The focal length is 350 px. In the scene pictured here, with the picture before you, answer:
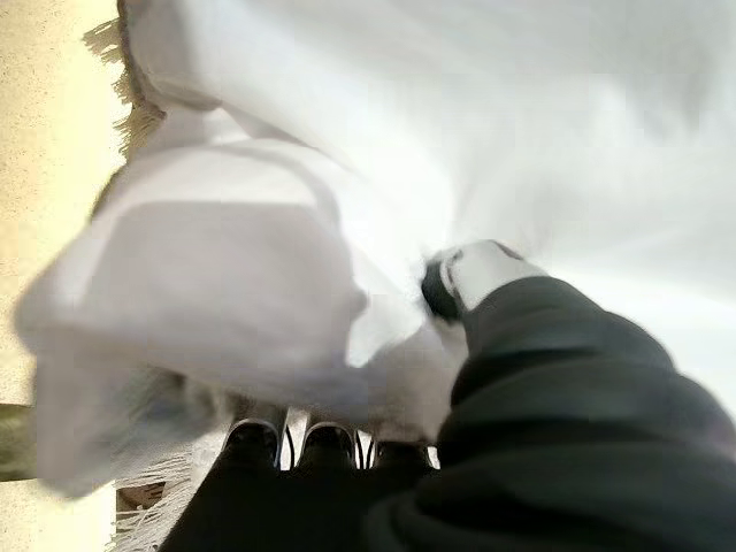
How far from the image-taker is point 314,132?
101 mm

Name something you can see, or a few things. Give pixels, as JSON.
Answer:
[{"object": "white cloth", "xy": [231, 299]}]
